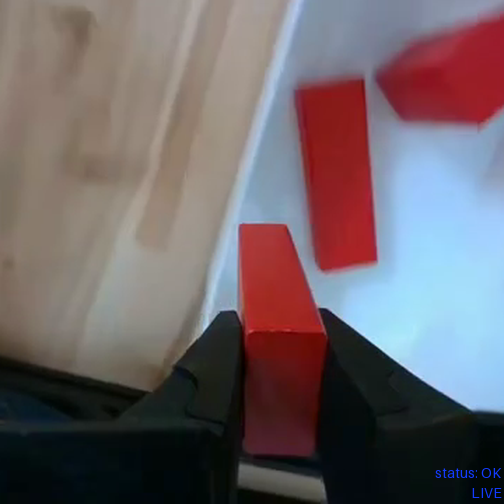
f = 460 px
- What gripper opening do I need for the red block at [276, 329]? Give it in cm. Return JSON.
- {"answer_cm": 1.5}
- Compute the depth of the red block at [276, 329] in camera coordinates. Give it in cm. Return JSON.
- {"answer_cm": 8.2}
